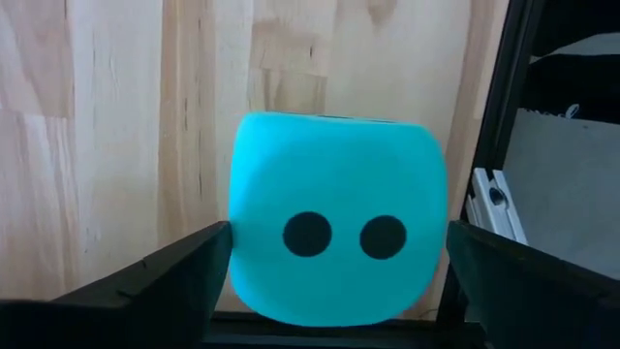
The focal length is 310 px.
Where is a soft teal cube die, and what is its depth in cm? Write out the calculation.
Position in the image: (334, 174)
Edge pixels: (229, 214), (445, 230)
Size in pixels = √((445 − 229)² + (230 − 214)²) = 217 px
Actual size ≈ 7.3 cm
Depth = focal length × actual size / size in pixels = 310 × 7.3 / 217 = 10.4 cm
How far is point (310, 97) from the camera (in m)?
0.174
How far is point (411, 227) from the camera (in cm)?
10.5
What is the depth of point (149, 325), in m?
0.062
